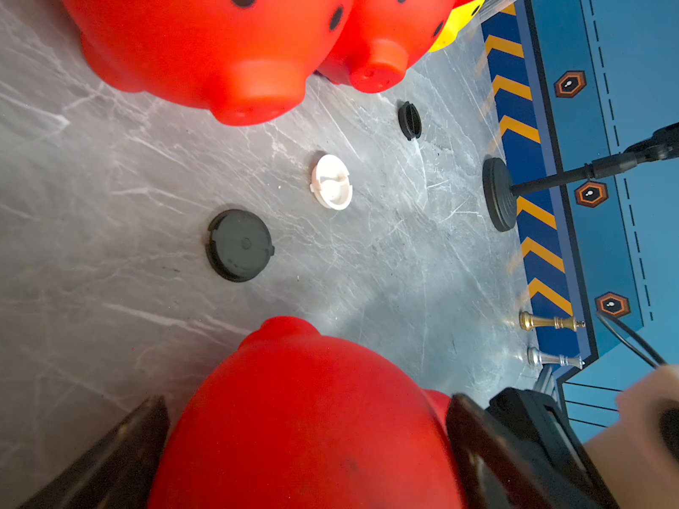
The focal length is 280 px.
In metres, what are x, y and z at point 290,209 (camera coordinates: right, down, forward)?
(-0.031, -0.026, 0.173)

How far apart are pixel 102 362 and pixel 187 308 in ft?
0.114

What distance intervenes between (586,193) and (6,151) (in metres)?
0.770

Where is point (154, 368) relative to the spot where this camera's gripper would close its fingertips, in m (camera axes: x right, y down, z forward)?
(-0.066, -0.005, 0.015)

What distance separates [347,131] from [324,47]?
12.8 centimetres

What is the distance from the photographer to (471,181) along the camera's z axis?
1.412ft

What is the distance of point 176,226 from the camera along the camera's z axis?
0.122 metres

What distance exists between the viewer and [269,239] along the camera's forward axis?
0.150 metres

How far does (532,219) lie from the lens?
64.9cm

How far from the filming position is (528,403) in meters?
0.160

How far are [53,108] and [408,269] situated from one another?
0.251 metres

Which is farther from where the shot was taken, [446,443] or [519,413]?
[519,413]

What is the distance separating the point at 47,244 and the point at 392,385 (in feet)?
0.407

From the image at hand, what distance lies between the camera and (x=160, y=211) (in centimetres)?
11.7

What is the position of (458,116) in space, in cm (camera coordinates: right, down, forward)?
(16.6, -18.4, 42.2)

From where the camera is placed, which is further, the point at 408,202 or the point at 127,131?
the point at 408,202

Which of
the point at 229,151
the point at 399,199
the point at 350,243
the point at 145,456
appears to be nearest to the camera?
the point at 145,456

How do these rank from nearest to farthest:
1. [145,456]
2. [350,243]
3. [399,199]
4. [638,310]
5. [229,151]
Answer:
[145,456] < [229,151] < [350,243] < [399,199] < [638,310]

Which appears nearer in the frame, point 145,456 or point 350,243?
point 145,456

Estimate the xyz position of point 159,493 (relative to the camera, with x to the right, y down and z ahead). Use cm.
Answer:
(-4.4, 5.5, 6.6)

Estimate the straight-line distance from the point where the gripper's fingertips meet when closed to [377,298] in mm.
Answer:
140

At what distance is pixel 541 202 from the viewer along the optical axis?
0.636 m

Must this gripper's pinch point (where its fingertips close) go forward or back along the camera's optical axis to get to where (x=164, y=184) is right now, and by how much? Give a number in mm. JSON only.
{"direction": "forward", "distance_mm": 24}

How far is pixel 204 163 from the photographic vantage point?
5.29 inches

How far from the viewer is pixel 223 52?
0.078m

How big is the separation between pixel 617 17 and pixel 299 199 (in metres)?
0.703

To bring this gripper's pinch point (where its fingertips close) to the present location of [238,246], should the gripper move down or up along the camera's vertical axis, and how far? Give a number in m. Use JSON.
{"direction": "up", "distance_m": 0.053}
